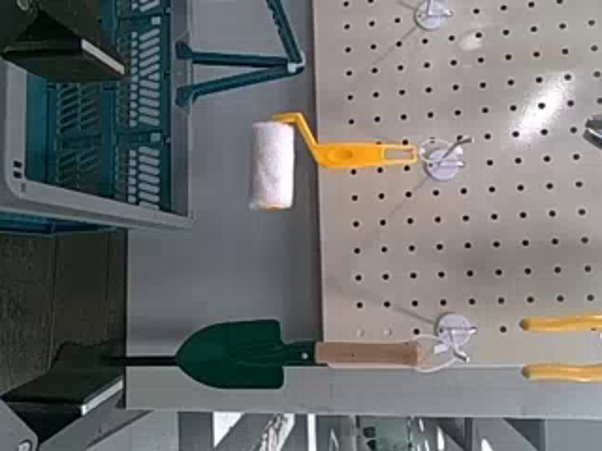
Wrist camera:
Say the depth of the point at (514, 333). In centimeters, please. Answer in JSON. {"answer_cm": 39.6}
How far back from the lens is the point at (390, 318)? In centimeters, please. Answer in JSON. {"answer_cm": 42.1}
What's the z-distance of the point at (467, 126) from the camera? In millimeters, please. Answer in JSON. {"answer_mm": 428}
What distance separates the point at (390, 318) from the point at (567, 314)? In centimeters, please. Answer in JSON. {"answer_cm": 17.4}
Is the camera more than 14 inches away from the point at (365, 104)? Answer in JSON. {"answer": true}
